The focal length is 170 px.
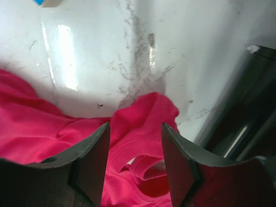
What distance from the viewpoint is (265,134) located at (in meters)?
0.15

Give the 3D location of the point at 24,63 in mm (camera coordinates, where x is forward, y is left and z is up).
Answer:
(183, 123, 44)

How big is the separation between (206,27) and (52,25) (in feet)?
0.52

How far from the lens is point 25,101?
6.95 inches

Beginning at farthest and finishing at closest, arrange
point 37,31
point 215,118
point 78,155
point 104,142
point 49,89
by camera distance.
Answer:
point 215,118 > point 49,89 > point 37,31 > point 104,142 > point 78,155

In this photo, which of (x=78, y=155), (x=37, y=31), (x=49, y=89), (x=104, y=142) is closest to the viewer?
(x=78, y=155)

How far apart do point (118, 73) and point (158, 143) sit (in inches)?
3.60

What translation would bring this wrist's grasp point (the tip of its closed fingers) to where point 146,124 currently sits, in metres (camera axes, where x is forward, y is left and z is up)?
(0.018, -0.011, 0.001)

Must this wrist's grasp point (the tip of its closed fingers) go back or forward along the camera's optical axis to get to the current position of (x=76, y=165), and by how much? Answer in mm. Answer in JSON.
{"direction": "back", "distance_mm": 80}

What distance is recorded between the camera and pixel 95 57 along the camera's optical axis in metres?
0.19

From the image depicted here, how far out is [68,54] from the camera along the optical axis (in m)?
0.18

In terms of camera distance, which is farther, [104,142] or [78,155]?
[104,142]

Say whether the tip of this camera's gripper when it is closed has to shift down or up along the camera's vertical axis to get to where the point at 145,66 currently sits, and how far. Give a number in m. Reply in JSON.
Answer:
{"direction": "up", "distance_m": 0.064}

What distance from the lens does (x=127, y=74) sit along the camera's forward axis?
0.650 feet

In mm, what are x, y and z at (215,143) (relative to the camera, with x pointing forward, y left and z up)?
(210, -98, -50)

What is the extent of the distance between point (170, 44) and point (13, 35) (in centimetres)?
16.2

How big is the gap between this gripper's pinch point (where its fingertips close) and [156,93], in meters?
0.06

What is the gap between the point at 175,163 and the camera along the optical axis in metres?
0.10

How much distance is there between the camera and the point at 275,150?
136 mm

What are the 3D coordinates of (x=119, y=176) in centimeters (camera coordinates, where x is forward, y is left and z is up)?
(25.6, 2.7, -11.0)

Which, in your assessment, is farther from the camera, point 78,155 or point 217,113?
point 217,113

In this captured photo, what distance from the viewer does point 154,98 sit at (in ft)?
0.60

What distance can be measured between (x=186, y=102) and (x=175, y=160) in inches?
5.49

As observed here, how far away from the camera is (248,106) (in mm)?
171

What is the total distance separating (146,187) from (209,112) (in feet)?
0.49

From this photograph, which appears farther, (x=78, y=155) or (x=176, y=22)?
(x=176, y=22)
